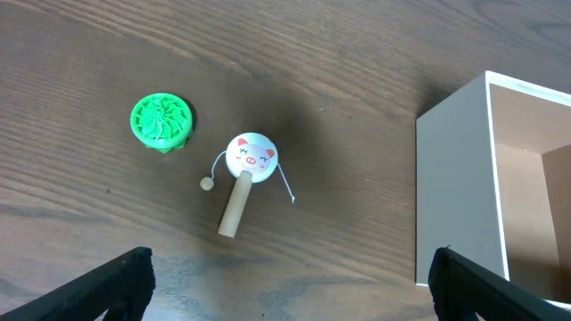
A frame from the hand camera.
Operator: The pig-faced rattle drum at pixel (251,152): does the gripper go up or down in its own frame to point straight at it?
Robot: down
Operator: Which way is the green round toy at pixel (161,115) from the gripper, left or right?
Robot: left
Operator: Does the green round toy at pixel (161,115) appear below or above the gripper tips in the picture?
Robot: above
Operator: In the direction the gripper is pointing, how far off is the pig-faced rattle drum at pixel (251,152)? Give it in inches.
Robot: roughly 7.2 inches
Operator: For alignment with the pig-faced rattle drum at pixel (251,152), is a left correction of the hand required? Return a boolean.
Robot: true
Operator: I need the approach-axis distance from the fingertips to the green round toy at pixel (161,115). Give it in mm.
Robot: roughly 173 millimetres
